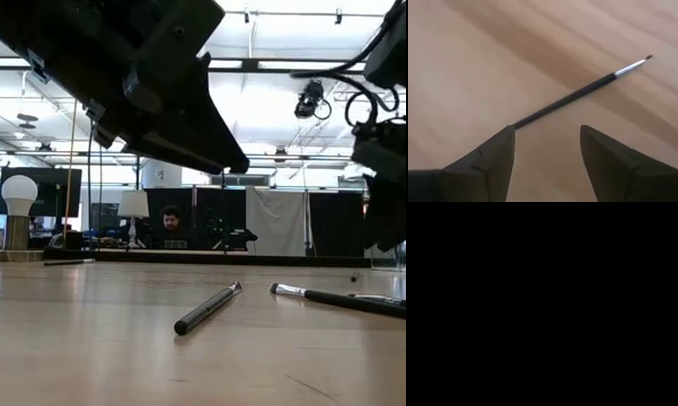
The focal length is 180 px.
For the TCP to reach the thin brush located at 578,95, what translation is needed in the TCP frame?
=> Right by 1.1 in, up by 0.3 in and forward by 1.9 in.
